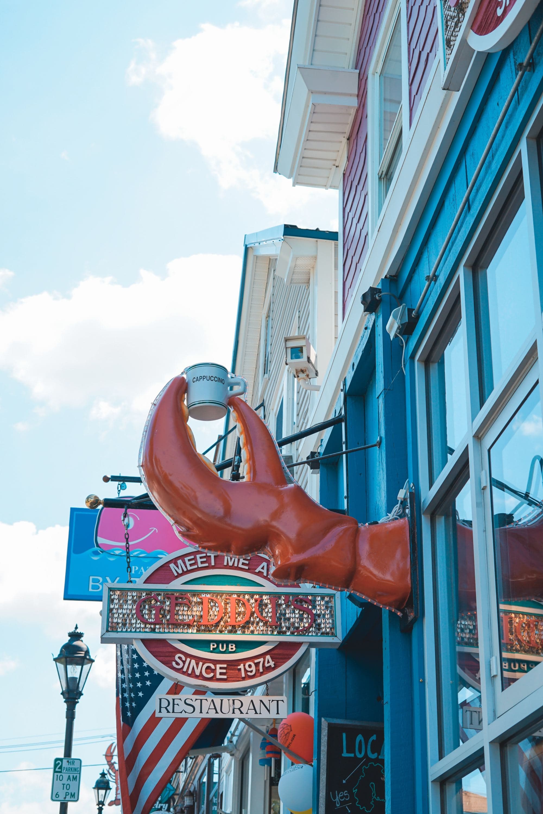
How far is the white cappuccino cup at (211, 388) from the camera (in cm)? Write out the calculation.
Opposite edges: (186, 391), (246, 391)
True span: about 30.5 cm
Span in pixels = 246 - 186 = 60 px
Focal length: about 920 px
Distance = focal length * true span / span in pixels = 920 * 30.5 / 60 = 467.7 cm
